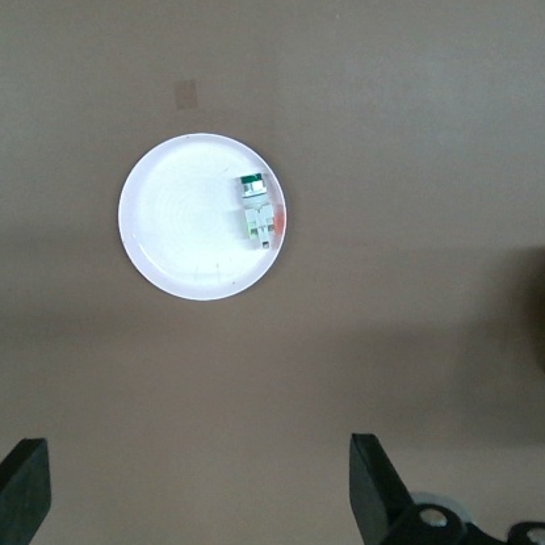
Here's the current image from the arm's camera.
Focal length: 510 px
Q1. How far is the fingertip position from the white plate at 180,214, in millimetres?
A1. 427mm

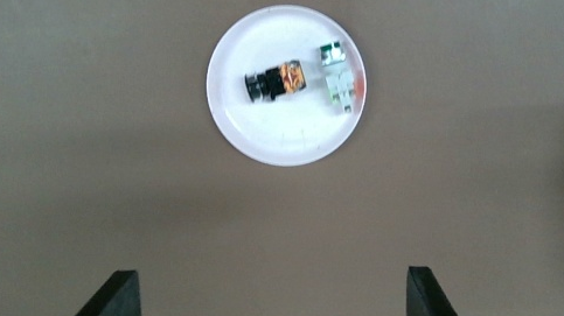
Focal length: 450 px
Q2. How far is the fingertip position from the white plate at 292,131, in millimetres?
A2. 383mm

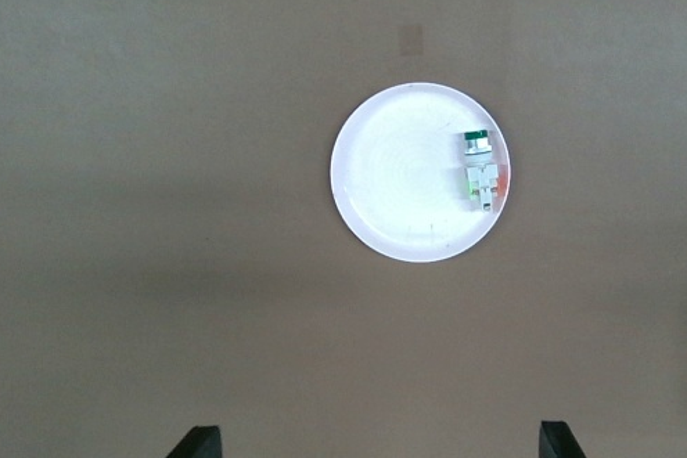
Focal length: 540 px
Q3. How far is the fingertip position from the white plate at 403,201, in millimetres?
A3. 419mm

